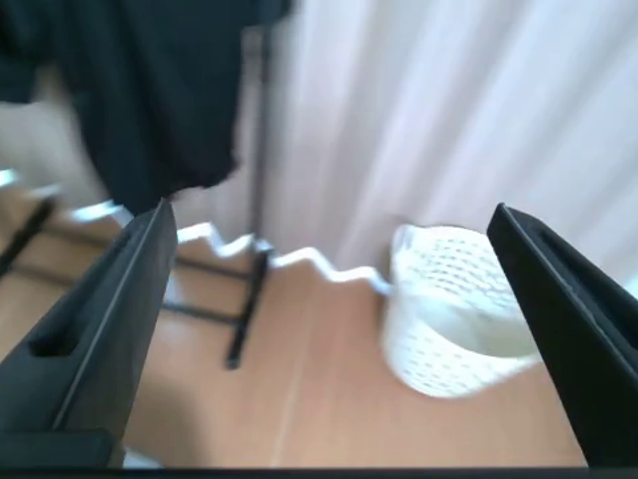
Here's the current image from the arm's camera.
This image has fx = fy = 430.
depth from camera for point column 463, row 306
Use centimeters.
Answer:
125.8 centimeters.
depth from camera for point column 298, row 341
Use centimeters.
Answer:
113.5 centimeters.
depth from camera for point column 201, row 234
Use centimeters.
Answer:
127.8 centimeters.
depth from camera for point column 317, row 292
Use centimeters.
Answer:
123.2 centimeters.
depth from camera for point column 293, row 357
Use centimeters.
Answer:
110.8 centimeters.
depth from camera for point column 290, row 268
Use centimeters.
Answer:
126.6 centimeters.
